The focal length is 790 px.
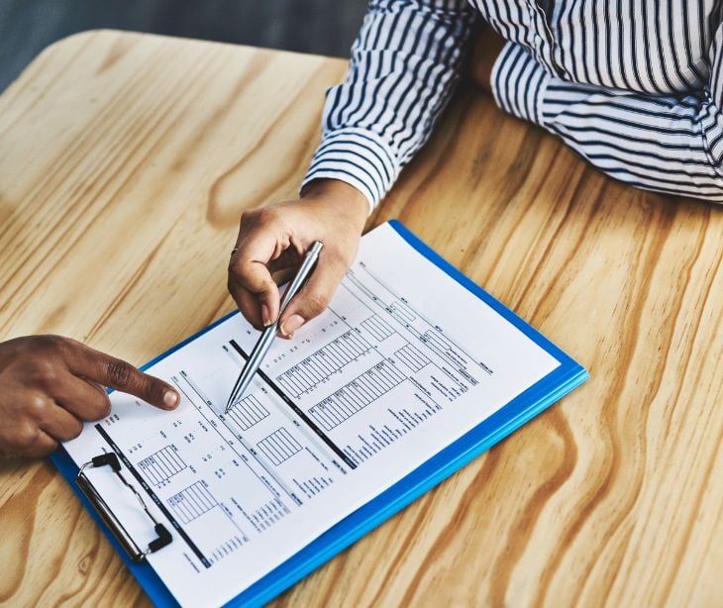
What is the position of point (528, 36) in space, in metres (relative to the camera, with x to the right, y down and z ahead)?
(0.18, -0.30, 0.87)

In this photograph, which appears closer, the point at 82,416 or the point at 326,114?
the point at 82,416

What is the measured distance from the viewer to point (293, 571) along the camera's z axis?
57cm

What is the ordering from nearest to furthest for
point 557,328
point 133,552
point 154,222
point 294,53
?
point 133,552 → point 557,328 → point 154,222 → point 294,53

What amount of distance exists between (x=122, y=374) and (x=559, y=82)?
556 millimetres

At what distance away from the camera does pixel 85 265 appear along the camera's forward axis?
2.73ft

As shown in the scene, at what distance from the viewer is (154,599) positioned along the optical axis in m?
0.57

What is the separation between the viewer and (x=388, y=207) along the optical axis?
0.86 m

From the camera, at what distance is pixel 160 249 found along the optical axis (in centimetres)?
84

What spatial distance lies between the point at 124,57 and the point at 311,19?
4.39 feet

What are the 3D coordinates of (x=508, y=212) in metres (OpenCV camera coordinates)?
(0.15, -0.10, 0.83)

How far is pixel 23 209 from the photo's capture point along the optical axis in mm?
896

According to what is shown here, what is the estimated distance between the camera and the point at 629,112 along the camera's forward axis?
0.82 meters

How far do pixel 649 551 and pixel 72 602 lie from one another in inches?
16.7

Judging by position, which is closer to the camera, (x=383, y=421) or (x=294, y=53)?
(x=383, y=421)

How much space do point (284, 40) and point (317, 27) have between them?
0.11m

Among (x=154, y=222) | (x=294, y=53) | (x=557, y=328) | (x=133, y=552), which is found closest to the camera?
(x=133, y=552)

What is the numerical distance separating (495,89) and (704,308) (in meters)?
0.37

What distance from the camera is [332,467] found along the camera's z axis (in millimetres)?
624

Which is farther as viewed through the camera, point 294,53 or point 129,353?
point 294,53

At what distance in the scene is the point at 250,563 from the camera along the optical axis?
58 centimetres

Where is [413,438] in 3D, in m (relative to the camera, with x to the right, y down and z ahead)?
(0.04, 0.11, 0.64)

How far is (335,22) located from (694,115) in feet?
5.46
